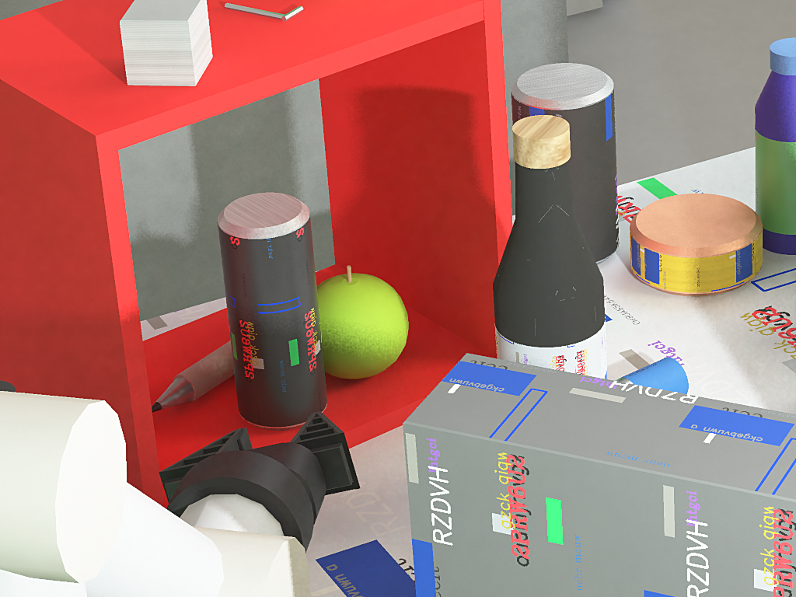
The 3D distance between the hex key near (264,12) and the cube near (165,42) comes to 0.1 m.
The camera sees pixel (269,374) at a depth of 1.6 m.
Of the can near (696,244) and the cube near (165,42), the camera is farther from the can.
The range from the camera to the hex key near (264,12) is 1.5 m.
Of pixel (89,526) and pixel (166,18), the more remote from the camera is pixel (166,18).
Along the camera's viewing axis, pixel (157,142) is 2.1 m out.
